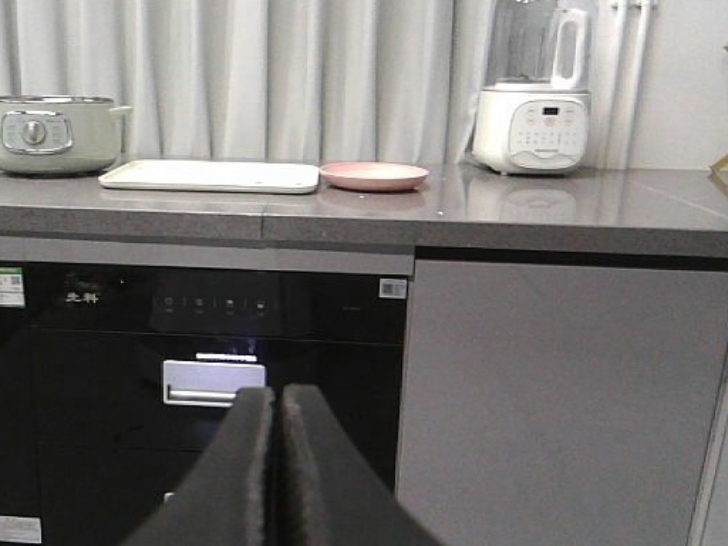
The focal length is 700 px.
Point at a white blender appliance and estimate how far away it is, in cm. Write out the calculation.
Location: (533, 98)
Edge pixels: (486, 75), (588, 82)
Size in pixels = √((588 − 486)² + (82 − 75)²) = 102 px
True size ≈ 21.4 cm
Depth = focal length × true size ÷ size in pixels = 700 × 21.4 ÷ 102 = 146.9 cm
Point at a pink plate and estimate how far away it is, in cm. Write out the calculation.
Location: (339, 177)
Edge pixels: (323, 177), (425, 177)
Size in pixels = 425 − 323 = 102 px
True size ≈ 17.8 cm
Depth = focal length × true size ÷ size in pixels = 700 × 17.8 ÷ 102 = 122.2 cm
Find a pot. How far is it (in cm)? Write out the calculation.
Location: (57, 134)
Edge pixels: (47, 97), (47, 174)
Size in pixels = 174 − 97 = 77 px
True size ≈ 13.6 cm
Depth = focal length × true size ÷ size in pixels = 700 × 13.6 ÷ 77 = 123.6 cm
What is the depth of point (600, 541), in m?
1.15
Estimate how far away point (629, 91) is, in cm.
153.2
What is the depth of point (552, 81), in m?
1.41
